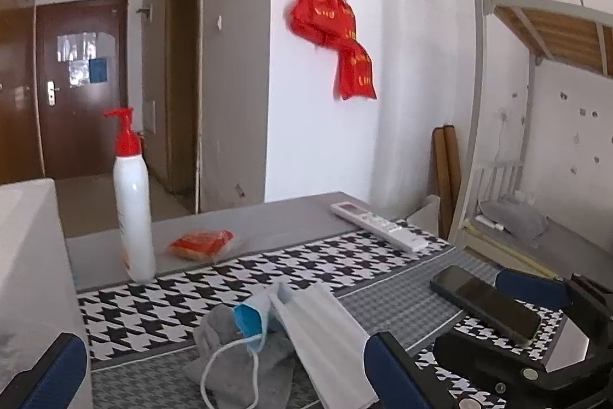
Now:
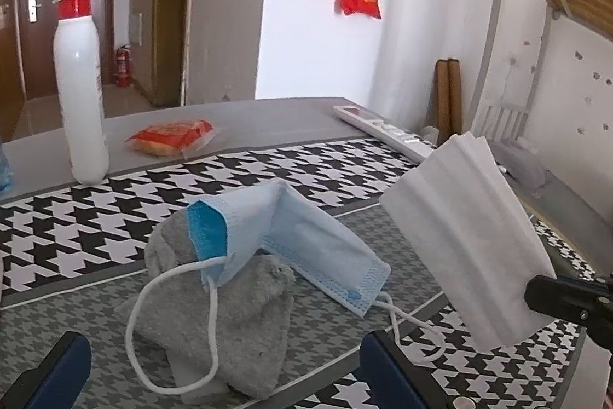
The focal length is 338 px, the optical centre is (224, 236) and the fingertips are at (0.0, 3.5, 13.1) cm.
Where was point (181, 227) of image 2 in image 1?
[219, 317]
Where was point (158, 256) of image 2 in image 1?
[207, 336]
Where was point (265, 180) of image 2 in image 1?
[275, 278]
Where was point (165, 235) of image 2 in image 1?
[210, 323]
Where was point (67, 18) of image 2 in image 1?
[124, 156]
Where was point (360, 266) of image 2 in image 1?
[346, 338]
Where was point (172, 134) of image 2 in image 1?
[203, 244]
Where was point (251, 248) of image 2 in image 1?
[265, 329]
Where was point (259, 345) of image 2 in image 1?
[272, 388]
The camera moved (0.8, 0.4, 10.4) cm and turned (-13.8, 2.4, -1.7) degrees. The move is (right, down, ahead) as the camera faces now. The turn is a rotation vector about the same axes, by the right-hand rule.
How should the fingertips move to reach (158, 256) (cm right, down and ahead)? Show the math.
In image 1: (207, 336)
Lens distortion: small
Corrected for the turn = (207, 336) rotated by (13.8, -2.4, 1.7) degrees = (192, 251)
Disparity in x = 192 − 158 = 34 px
Pixels from centre = 192 − 224 = -32 px
Depth = (focal length × move right − pixels from centre × move ahead) ÷ disparity = (338 × 0.8 − (-32) × 10.4) ÷ 34 = (270.4 − (-332.8)) ÷ 34 = 603.2 ÷ 34 = 17.7 cm
Right of the camera = (x − centre x) × depth ÷ focal length = (158 − 224) × 17.7 ÷ 338 = -3.5 cm
Down from the camera = (y − centre y) × depth ÷ focal length = (256 − 236) × 17.7 ÷ 338 = 1.0 cm
From the fingertips = (right, down, depth) − fingertips = (-3.5, 1.0, 17.7) − (0.0, 3.5, 13.1) = (-3.5, -2.5, 4.6) cm
Between the fingers? no
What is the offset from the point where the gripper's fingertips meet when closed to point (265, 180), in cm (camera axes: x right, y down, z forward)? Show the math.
In image 1: (275, 278)
Lens distortion: too large to triangulate
Estimated depth ≈ 30.3 cm
Right of the camera = (x − centre x) × depth ÷ focal length = (265 − 224) × 30.3 ÷ 338 = 3.7 cm
Down from the camera = (y − centre y) × depth ÷ focal length = (180 − 236) × 30.3 ÷ 338 = -5.0 cm
From the fingertips = (right, down, depth) − fingertips = (3.7, -5.0, 30.3) − (0.0, 3.5, 13.1) = (3.7, -8.5, 17.2) cm
Between the fingers? no
